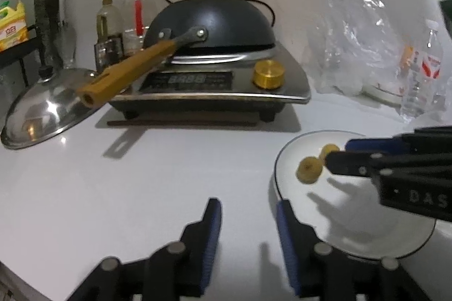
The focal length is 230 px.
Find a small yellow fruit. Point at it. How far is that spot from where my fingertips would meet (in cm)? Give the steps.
Where the fingertips would meet: at (246, 209), depth ≈ 13.1 cm
Small yellow fruit: at (310, 167), depth ≈ 20.7 cm
Forward = object depth − fingertip depth = 20.7 − 13.1 = 7.6 cm
Right of the fingertips ≈ 6.1 cm
Down from the fingertips ≈ -1.9 cm
Straight-line distance = √(forward² + right² + down²) = √(7.6² + 6.1² + (-1.9)²) = 9.9 cm
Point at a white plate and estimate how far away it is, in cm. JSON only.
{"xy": [343, 208], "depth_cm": 19.8}
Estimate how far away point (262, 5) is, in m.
0.57
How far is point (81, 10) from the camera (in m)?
0.53
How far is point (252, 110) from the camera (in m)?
0.32
